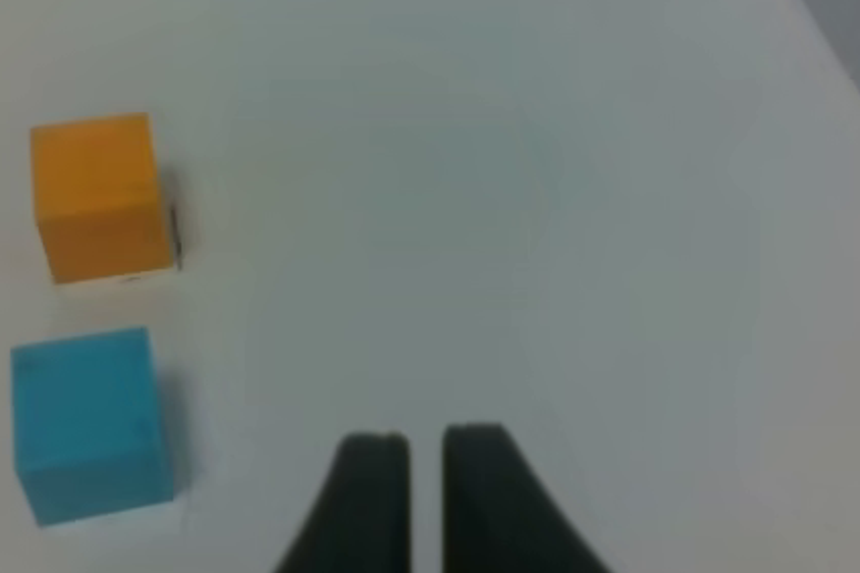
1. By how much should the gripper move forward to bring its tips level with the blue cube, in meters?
0.214m
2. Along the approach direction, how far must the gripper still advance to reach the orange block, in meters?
0.278m
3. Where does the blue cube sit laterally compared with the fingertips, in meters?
0.080m left
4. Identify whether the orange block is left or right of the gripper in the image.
left
